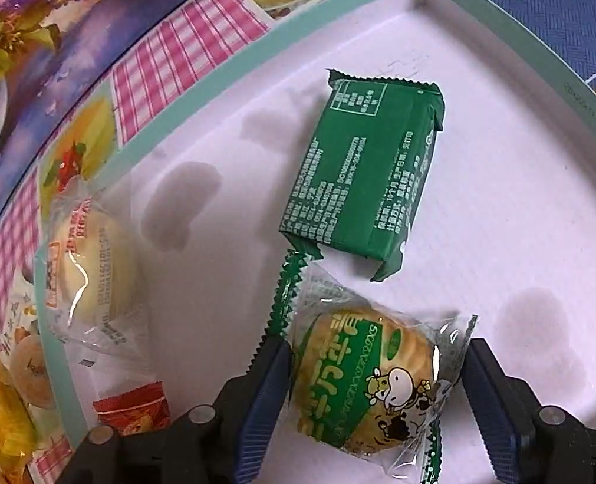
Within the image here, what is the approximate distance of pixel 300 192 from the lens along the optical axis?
0.418 feet

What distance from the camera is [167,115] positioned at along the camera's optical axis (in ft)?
0.58

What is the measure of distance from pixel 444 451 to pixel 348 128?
0.13 metres

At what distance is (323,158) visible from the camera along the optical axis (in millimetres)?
128

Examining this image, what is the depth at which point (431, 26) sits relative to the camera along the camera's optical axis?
0.16 meters

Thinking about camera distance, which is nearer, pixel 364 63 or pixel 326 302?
pixel 326 302

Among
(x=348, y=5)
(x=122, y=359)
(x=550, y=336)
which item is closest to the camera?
(x=550, y=336)

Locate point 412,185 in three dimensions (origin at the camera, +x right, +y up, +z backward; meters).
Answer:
(0.038, 0.019, -0.116)

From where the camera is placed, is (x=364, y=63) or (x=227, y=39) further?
(x=227, y=39)

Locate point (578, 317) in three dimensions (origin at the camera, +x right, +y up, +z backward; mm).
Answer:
(101, -28, -101)

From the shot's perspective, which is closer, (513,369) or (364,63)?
(513,369)

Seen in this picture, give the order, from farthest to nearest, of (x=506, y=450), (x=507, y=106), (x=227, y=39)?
(x=227, y=39), (x=507, y=106), (x=506, y=450)

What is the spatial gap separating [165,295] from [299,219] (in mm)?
93

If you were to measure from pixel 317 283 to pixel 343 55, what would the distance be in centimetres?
12.3

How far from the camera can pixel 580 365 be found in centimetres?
9.7

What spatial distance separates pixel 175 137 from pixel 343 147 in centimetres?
10.8

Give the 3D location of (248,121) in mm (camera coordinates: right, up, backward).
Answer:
(-28, 63, -183)

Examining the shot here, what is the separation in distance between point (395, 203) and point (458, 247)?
3.5cm

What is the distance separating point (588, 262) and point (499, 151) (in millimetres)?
58

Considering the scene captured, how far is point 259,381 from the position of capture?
0.295ft

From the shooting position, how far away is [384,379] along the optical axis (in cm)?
9.5

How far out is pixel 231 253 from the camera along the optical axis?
0.17 m

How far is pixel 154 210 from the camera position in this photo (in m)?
0.19
